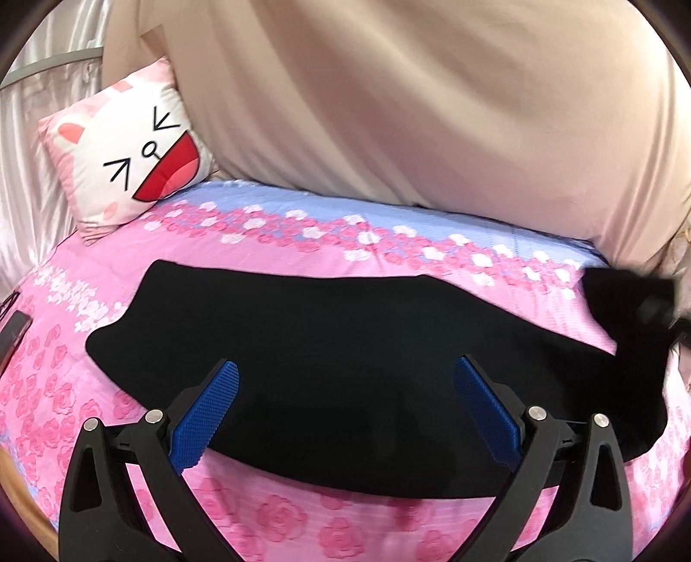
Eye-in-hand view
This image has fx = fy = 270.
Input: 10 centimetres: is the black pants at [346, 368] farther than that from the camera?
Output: Yes
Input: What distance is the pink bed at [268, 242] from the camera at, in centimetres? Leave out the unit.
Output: 38.0
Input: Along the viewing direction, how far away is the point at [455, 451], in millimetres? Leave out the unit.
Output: 161
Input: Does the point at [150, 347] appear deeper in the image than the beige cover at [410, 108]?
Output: No
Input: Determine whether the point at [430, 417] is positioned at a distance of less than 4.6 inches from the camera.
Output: No
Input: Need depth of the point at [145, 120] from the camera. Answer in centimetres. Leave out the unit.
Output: 34.8
